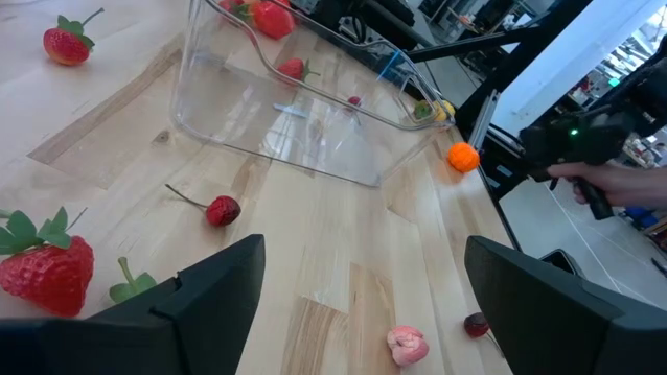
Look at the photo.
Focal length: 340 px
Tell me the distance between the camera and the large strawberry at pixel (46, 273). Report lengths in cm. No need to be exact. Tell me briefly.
Estimated at 13 centimeters.
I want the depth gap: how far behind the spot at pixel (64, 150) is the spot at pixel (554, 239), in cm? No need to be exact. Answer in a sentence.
It's 206 centimeters farther away.
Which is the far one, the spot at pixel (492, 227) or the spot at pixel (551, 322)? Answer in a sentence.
The spot at pixel (492, 227) is deeper.
